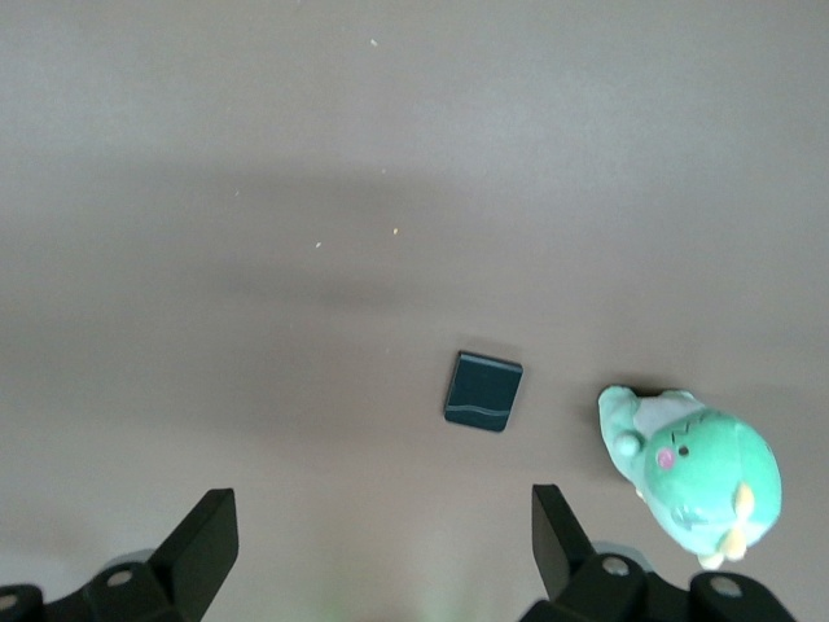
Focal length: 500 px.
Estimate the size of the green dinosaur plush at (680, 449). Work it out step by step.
Actual size ≈ 18.7 cm
Endpoints: (617, 386), (763, 533)
Size in pixels = √((763 − 617)² + (533 − 386)²) = 207 px
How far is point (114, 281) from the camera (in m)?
0.555
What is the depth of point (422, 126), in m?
0.488
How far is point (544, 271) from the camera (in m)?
0.524
